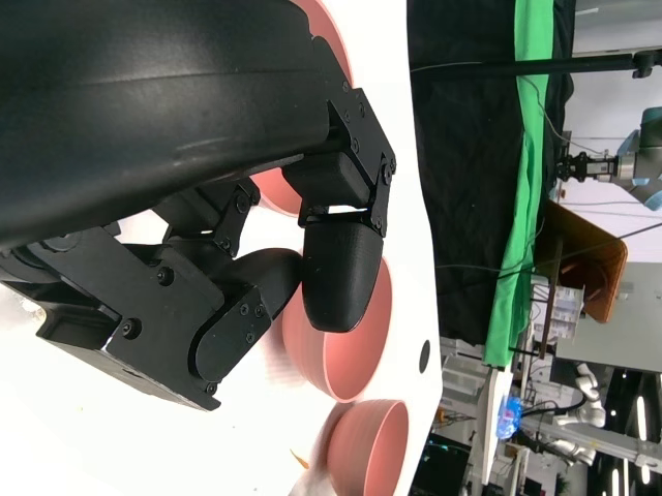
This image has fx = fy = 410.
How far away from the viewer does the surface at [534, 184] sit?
90.9 centimetres
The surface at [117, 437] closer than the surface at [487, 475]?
Yes
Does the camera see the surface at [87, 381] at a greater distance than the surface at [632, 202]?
No
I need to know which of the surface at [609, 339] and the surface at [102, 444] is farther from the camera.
The surface at [609, 339]
